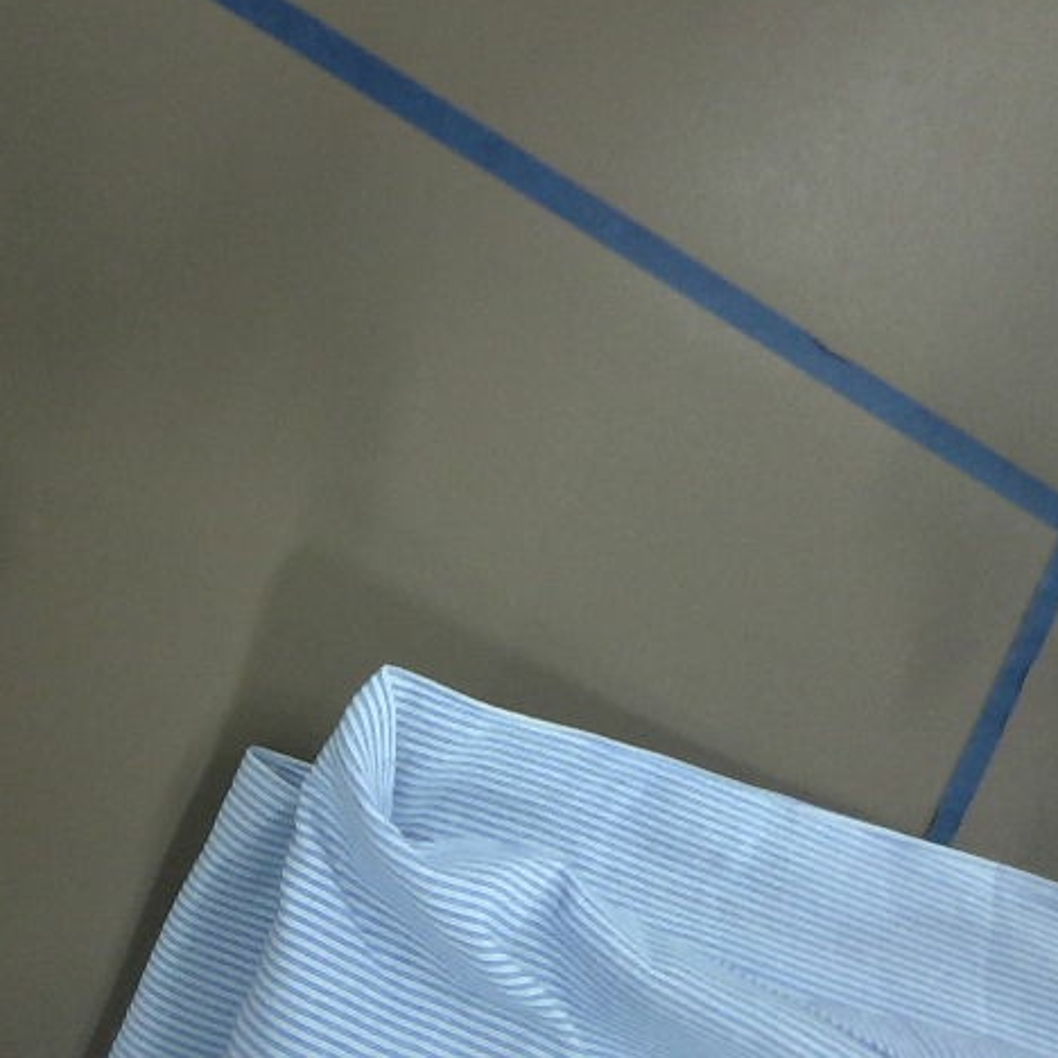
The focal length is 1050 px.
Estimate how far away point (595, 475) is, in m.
0.273
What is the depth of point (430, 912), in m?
0.230
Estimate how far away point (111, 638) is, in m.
0.249
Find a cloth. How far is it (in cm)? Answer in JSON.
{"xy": [482, 878], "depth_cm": 23.4}
